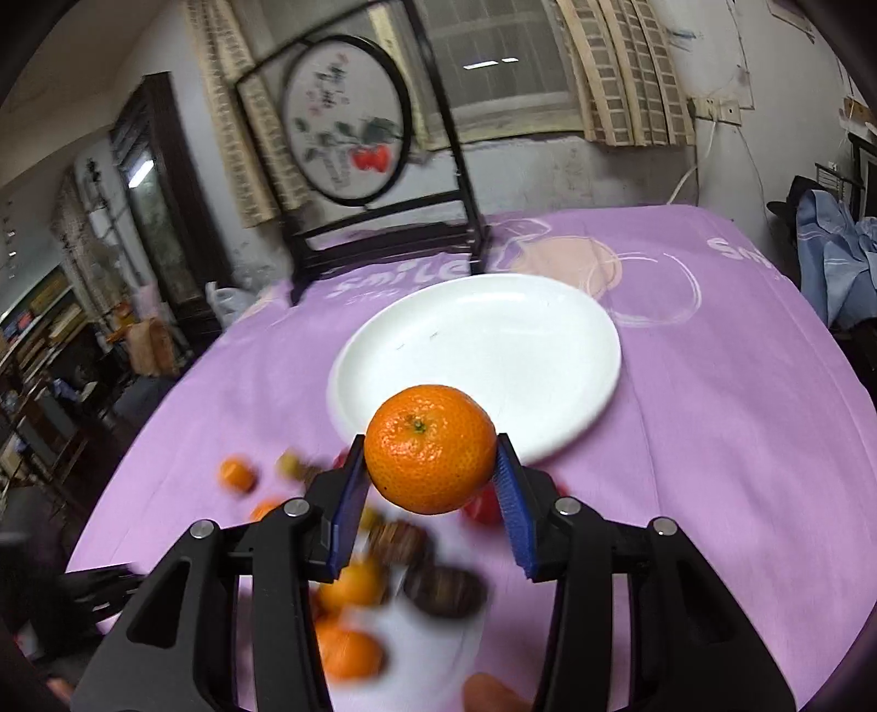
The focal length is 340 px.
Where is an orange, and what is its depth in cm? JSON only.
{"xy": [431, 441], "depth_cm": 9.8}
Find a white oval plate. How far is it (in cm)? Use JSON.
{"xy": [531, 347], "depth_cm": 30.9}
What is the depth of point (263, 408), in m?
0.353
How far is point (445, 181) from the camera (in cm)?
102.4
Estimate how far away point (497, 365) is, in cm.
30.5
